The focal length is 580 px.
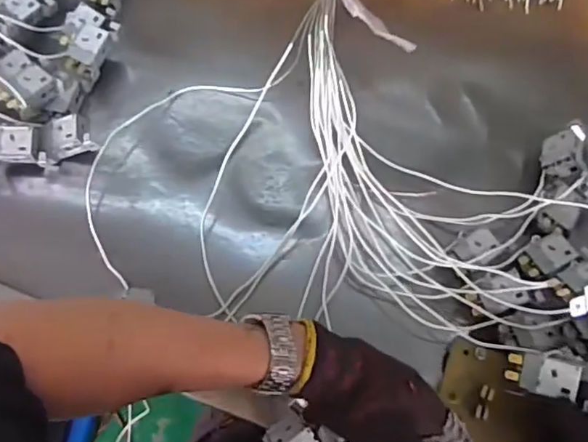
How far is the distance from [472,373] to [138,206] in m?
0.35

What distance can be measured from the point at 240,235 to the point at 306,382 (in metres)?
0.22

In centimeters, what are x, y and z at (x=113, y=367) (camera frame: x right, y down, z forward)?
(-11.1, 9.0, 35.3)

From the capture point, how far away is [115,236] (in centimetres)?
55.6

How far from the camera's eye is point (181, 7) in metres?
0.71

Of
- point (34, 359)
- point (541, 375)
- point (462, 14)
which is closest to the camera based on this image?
point (34, 359)

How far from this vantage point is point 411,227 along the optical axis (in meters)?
0.55

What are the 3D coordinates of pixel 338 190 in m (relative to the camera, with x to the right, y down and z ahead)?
(0.042, -0.029, 0.556)

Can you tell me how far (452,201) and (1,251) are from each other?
0.48 m

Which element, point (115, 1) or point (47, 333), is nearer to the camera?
point (47, 333)

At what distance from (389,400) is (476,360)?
0.515 ft

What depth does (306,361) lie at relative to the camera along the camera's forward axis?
15.45 inches

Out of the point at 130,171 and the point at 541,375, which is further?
the point at 130,171

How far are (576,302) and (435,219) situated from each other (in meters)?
0.15

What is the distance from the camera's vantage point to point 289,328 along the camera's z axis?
16.23 inches

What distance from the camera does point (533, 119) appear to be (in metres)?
0.64

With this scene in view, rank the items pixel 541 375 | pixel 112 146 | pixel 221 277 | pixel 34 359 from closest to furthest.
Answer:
pixel 34 359 < pixel 541 375 < pixel 221 277 < pixel 112 146

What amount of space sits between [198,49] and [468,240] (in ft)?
1.26

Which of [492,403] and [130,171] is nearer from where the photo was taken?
[492,403]

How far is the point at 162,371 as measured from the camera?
0.37 meters

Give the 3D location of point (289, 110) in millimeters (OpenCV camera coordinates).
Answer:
(-6, -122, 646)

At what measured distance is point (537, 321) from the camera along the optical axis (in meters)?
0.53

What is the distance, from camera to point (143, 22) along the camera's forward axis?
2.304 ft
